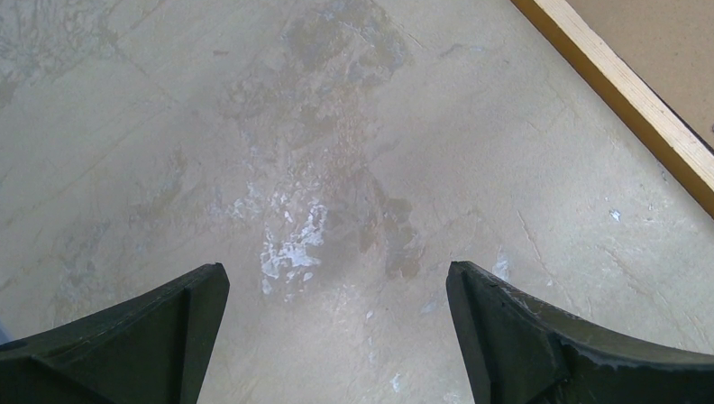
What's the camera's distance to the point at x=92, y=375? 7.4 cm
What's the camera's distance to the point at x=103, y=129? 31.0 cm
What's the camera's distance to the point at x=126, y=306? 9.8 cm
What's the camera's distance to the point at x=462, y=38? 28.0 cm
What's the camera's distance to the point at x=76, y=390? 7.0 cm
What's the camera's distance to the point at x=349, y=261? 28.1 cm
